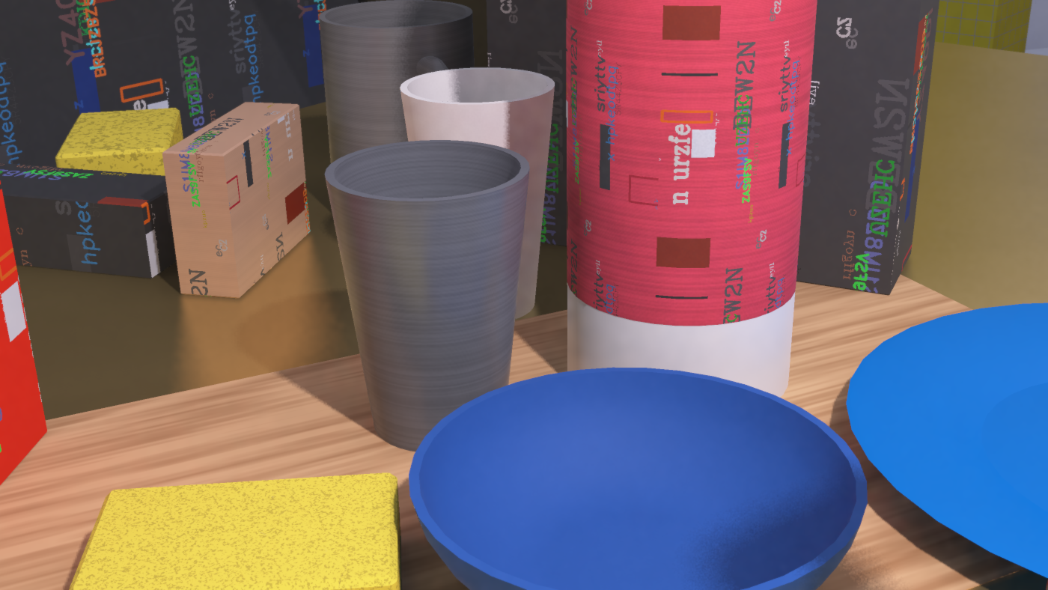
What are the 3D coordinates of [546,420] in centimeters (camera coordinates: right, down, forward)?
(0.7, 4.2, 41.8)

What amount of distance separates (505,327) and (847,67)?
0.208 meters

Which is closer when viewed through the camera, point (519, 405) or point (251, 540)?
point (251, 540)

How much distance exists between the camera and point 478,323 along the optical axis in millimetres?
426

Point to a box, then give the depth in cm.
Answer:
(236,198), 56.8 cm

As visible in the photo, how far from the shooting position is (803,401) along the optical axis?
477mm

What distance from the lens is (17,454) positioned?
0.441 m

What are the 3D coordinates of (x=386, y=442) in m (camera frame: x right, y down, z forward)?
(-0.050, 0.053, 0.454)

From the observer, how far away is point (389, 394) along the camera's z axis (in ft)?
1.442

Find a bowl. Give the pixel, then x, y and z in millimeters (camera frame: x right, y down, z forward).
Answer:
(636, 486), at (37, 63, 412)

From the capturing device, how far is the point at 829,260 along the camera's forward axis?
0.575 meters

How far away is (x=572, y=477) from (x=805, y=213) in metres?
0.218

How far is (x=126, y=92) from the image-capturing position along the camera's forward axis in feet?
3.067

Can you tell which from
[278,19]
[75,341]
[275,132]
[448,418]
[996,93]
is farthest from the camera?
[278,19]

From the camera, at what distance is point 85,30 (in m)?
0.898

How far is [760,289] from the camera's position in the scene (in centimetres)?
44.9

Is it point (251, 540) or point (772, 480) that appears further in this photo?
point (772, 480)

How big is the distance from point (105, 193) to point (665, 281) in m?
0.304

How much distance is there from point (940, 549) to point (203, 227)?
34.6cm
